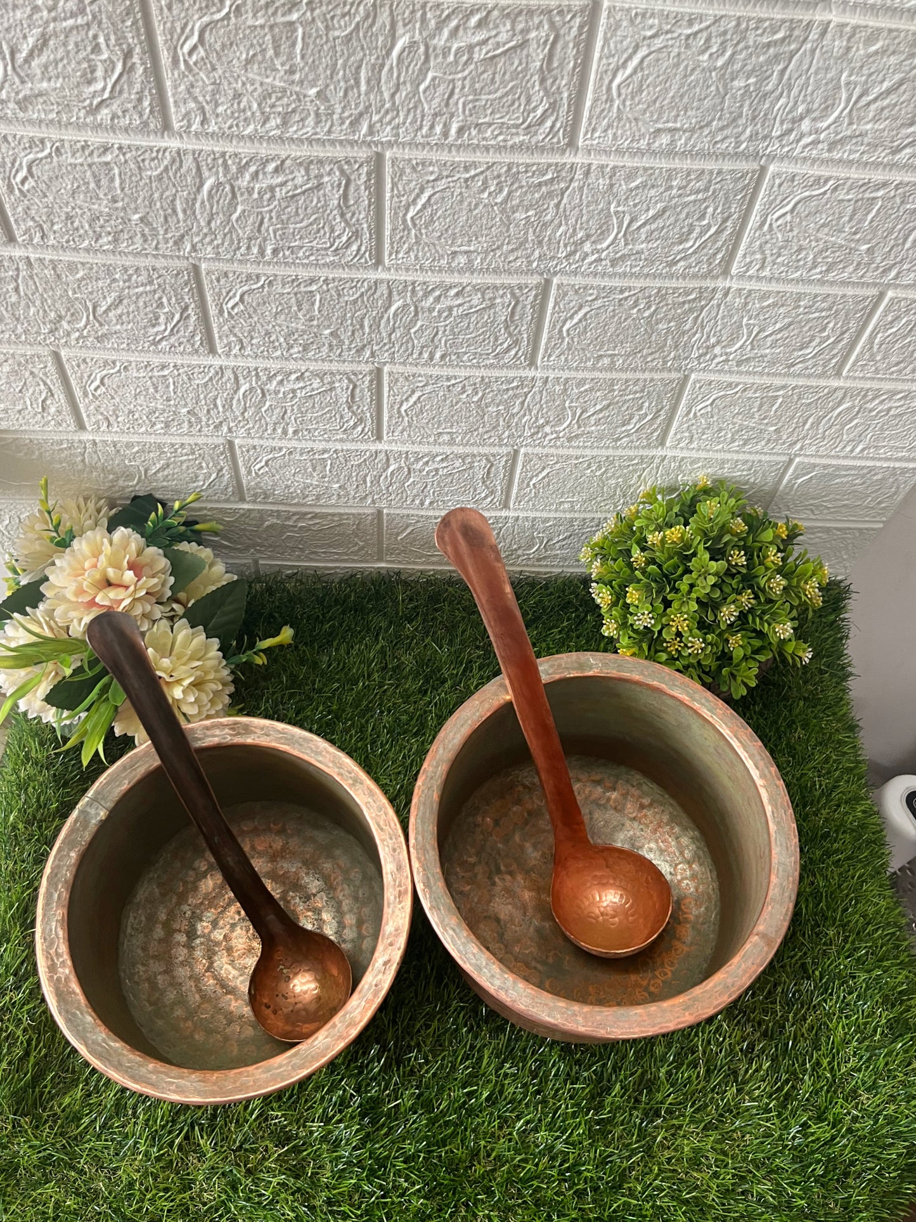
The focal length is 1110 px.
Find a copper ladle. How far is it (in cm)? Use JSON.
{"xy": [582, 868], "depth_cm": 77.5}
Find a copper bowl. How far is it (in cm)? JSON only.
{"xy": [193, 934], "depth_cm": 78.1}
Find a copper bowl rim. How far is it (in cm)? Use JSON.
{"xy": [255, 1073], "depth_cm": 64.2}
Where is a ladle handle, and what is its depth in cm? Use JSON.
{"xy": [515, 660], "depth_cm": 70.7}
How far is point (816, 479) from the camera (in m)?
0.909
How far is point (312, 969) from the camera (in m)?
0.737
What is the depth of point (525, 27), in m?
0.615
